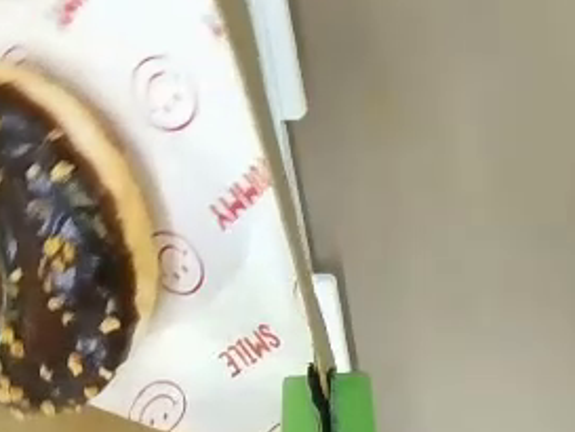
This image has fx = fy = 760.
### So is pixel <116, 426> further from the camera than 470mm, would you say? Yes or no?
no

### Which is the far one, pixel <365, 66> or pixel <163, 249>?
pixel <365, 66>

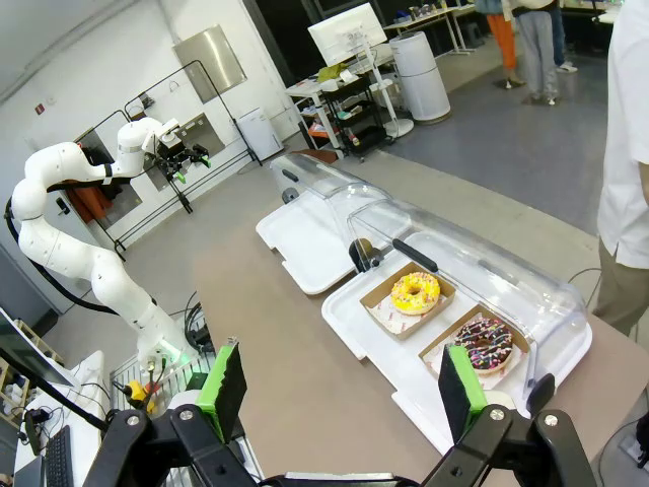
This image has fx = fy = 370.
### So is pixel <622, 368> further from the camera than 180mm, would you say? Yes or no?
yes

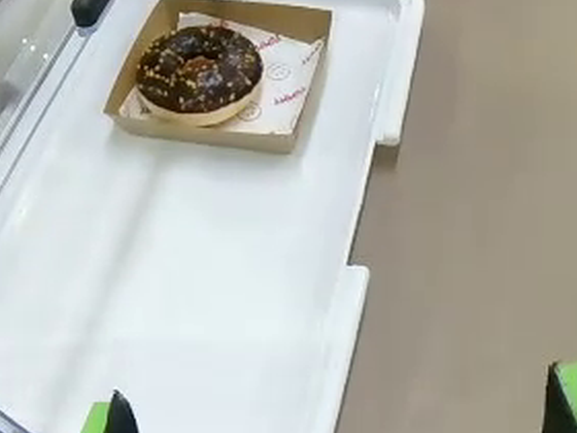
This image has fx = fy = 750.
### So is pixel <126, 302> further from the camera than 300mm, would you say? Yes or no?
yes

